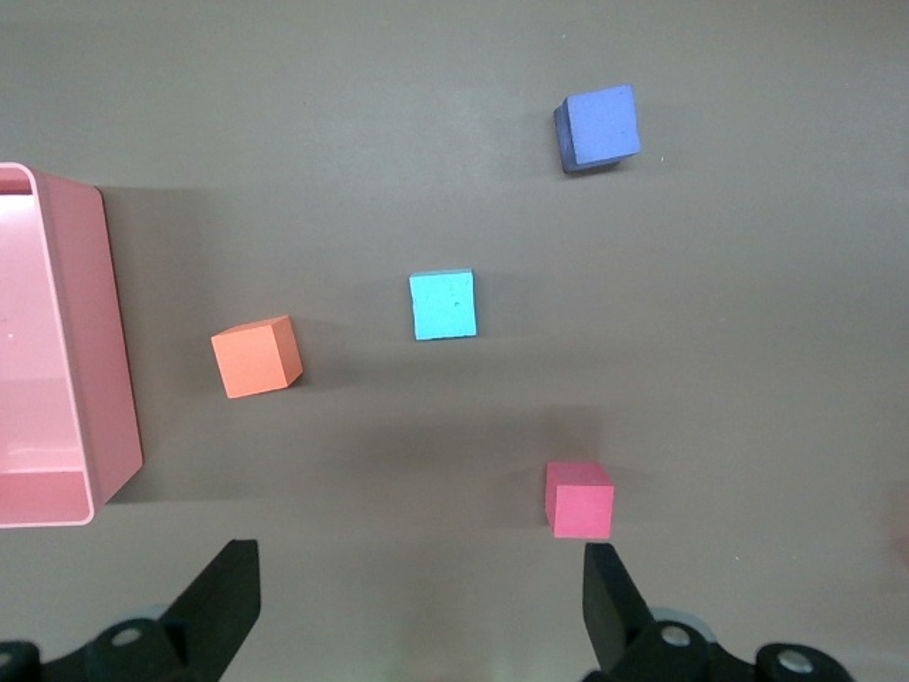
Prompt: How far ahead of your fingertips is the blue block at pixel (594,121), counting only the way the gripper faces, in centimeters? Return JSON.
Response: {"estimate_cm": 33.8}

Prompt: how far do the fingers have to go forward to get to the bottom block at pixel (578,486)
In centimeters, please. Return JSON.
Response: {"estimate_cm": 38.1}

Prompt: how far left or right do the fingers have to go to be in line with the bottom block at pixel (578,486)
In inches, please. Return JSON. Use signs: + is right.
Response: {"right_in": 5.1}

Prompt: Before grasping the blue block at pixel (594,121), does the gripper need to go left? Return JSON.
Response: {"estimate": false}

